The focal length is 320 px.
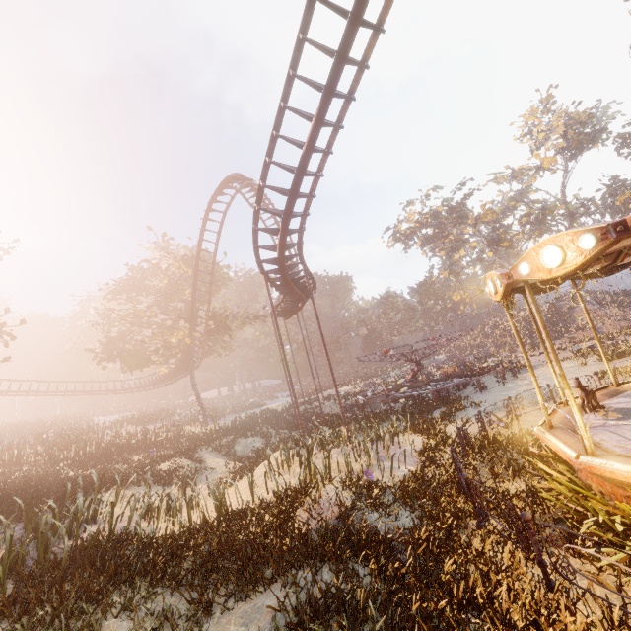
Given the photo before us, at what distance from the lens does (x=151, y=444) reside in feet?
80.6

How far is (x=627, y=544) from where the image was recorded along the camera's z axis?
4.95 m

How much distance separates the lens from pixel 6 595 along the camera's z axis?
568cm

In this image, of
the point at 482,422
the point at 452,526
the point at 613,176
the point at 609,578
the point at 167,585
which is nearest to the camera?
the point at 609,578

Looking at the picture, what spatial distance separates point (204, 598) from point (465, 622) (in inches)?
171

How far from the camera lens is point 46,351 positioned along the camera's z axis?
79312mm

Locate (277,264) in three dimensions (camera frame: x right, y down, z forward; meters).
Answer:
(-1.80, -2.40, 14.93)

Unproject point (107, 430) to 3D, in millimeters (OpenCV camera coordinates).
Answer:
(-22777, 12606, 34625)

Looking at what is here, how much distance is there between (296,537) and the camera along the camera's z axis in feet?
21.0

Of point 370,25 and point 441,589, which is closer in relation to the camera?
point 441,589

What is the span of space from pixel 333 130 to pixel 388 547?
12.5 metres

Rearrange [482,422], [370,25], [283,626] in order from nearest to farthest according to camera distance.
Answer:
[283,626]
[370,25]
[482,422]

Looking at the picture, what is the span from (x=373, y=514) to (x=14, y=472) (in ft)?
73.7

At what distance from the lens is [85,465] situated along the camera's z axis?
1944 cm

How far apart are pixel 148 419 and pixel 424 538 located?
40915 millimetres

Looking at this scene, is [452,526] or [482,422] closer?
[452,526]

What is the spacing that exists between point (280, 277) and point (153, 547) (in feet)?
39.4

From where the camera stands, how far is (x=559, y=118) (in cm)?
4828

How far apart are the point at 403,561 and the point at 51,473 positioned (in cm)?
2031

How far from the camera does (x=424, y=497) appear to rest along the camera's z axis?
880 cm

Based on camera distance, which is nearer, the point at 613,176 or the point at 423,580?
the point at 423,580

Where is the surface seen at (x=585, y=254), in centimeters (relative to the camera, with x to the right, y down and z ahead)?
(405, -91, 474)

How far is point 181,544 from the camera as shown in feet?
26.1
